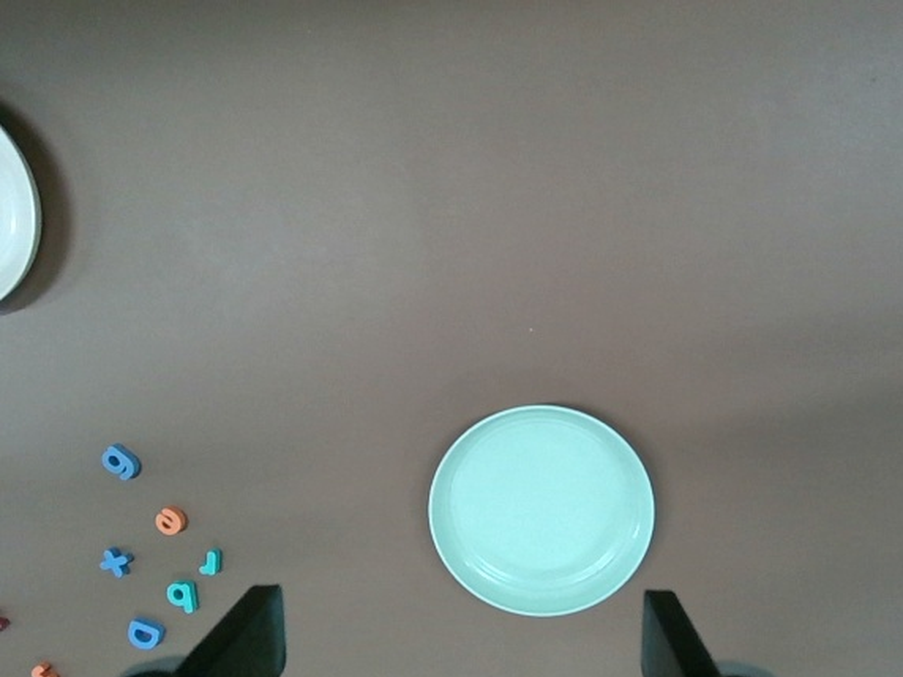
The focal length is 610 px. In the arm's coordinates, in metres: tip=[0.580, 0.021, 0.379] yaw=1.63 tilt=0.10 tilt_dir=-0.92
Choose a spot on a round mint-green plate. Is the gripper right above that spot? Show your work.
Round mint-green plate: at (542, 512)
Where the gripper would land: (528, 375)
Offset right in the picture ≈ 0.013 m
Offset up in the picture ≈ -0.127 m
Picture right, in the arm's axes = (cos(yaw), sin(yaw)) = (cos(1.63), sin(1.63)) = (-0.059, 0.998)
Picture up, in the arm's axes = (-sin(yaw), cos(yaw)) = (-0.998, -0.059)
Move = offset right × picture right + offset up × picture up = 0.013 × (-0.059, 0.998) + (-0.127) × (-0.998, -0.059) = (0.126, 0.020) m
Target = tip + move = (0.580, 0.021) + (0.126, 0.020) = (0.706, 0.041) m
Length of the move = √(0.126² + 0.020²) = 0.128 m
Lined up (within 0.02 m)? 0.128 ≥ 0.02, so no
